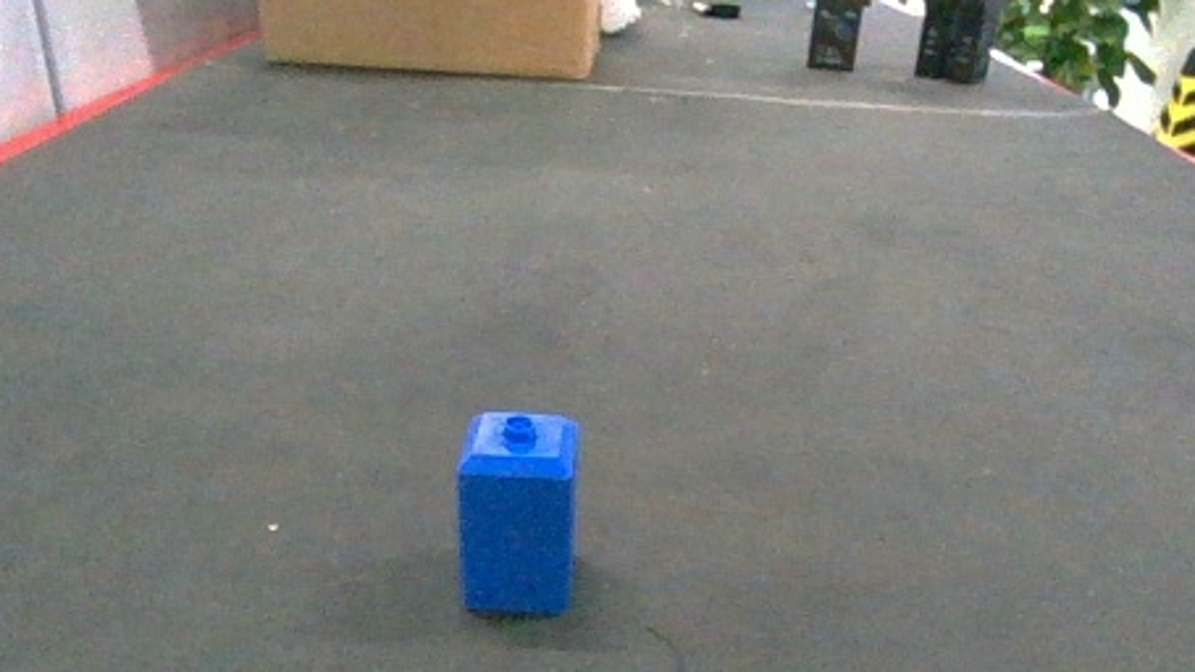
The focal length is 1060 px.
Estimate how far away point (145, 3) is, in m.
1.363
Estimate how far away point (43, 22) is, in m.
1.130
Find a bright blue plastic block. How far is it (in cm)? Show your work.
Position in the image: (521, 452)
Opposite edges: (517, 416), (517, 612)
Span in the image = 612 - 416 = 196 px
Physical span ≈ 8.1 cm
Distance = focal length × physical span / span in the image = 1060 × 8.1 / 196 = 43.8 cm
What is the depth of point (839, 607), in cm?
45.4
